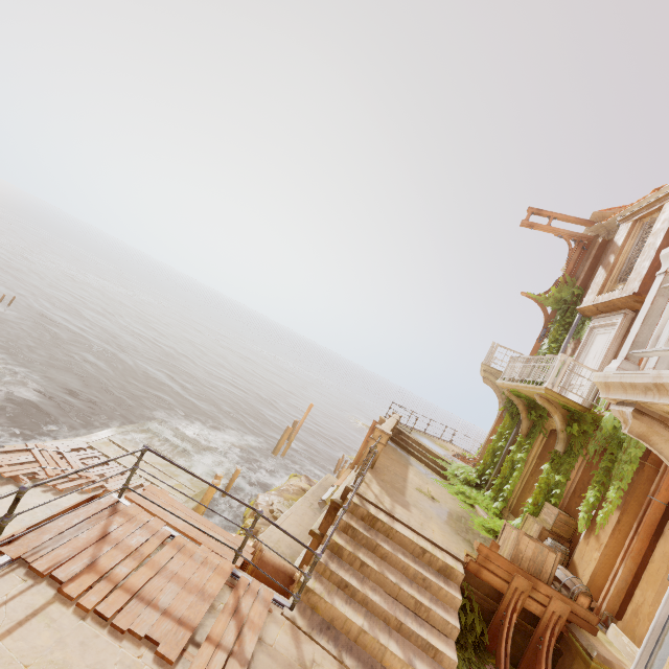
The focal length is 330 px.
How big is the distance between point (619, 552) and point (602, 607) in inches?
48.6

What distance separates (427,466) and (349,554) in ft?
30.6

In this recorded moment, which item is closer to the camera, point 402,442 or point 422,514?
point 422,514

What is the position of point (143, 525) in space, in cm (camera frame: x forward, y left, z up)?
(530, 302, -302)

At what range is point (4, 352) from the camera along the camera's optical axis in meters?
23.8

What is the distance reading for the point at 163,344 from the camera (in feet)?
162

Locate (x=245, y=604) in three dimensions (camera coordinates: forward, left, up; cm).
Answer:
(483, 129, -390)

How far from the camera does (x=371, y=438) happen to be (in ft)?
33.5

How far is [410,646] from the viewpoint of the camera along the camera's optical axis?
17.5 ft

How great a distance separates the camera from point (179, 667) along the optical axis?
3709 mm

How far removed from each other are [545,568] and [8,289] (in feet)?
173

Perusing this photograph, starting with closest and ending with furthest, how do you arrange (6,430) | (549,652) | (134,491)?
(134,491), (549,652), (6,430)

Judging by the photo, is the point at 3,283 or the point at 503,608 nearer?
the point at 503,608

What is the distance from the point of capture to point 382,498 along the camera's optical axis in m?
8.23

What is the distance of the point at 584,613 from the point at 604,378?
6.77 metres

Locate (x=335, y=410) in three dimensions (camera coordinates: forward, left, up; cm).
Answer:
(6844, -11, -1551)

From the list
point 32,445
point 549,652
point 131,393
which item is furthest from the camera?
point 131,393

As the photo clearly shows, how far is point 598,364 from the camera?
10852 millimetres

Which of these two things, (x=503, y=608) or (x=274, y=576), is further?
(x=503, y=608)

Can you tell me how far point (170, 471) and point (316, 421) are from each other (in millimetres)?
33570

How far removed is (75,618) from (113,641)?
49 cm

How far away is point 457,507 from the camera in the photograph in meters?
10.8

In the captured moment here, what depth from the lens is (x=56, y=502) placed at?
11633 mm
